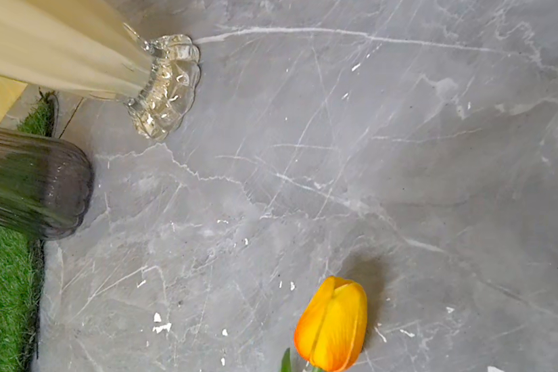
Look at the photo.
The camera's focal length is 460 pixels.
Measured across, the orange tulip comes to 3.2 cm.
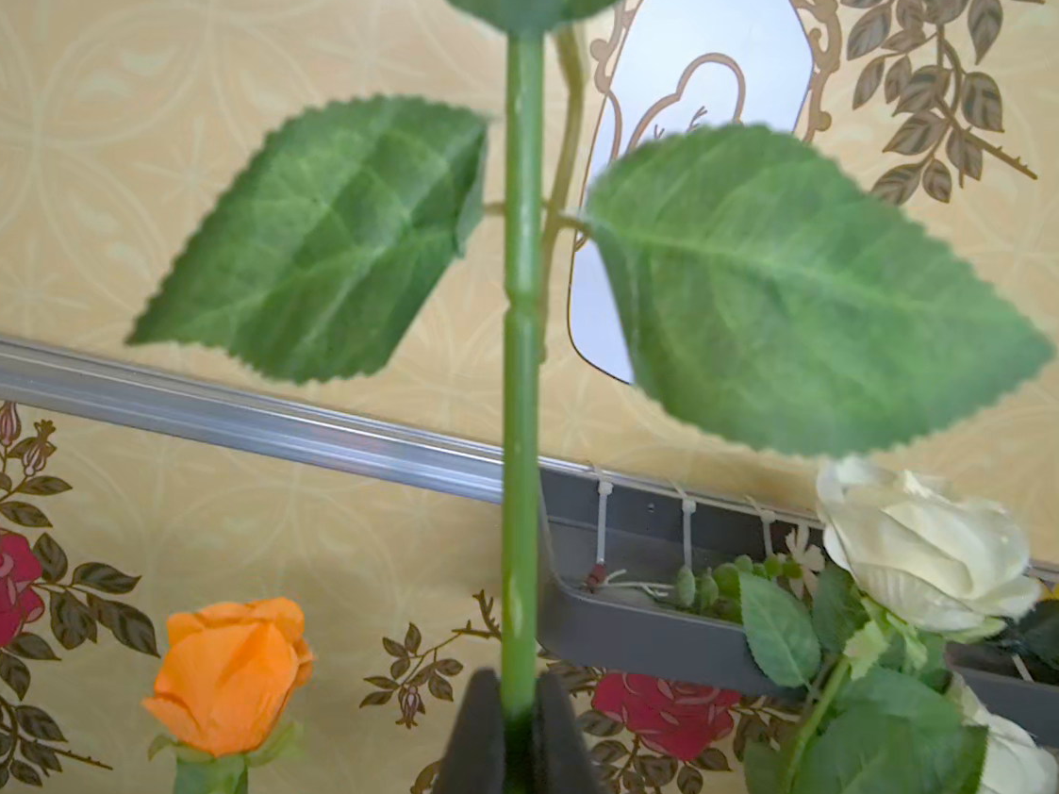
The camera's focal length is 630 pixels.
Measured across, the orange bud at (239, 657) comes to 5.3 cm.
